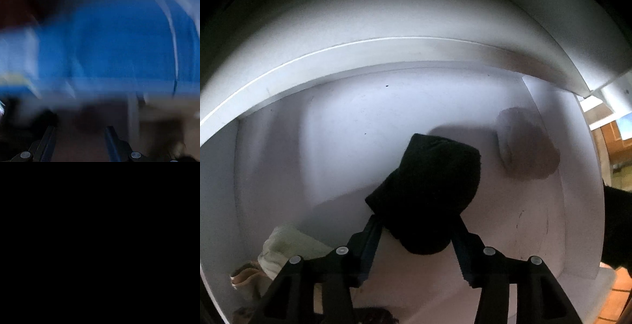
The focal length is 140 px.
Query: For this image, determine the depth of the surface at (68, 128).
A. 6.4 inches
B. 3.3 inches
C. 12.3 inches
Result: C
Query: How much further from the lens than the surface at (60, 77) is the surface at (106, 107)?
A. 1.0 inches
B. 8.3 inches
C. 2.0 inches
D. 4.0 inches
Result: B
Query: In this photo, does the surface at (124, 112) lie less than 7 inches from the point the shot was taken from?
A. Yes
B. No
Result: B
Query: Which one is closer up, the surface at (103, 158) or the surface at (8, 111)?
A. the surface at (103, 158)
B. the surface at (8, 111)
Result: B
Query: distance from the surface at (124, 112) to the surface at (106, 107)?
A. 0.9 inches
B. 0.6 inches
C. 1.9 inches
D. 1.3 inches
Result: C
